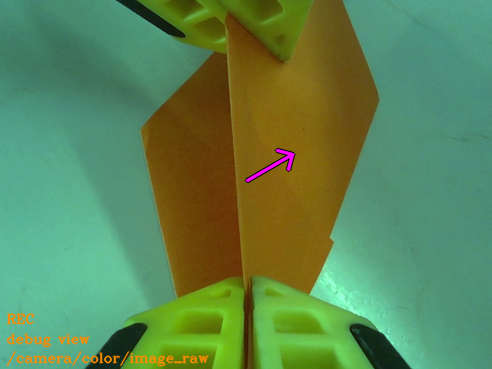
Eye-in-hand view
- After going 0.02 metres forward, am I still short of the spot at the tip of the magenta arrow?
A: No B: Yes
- B: Yes
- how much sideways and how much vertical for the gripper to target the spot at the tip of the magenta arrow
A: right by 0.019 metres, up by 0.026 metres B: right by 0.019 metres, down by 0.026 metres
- A: right by 0.019 metres, up by 0.026 metres
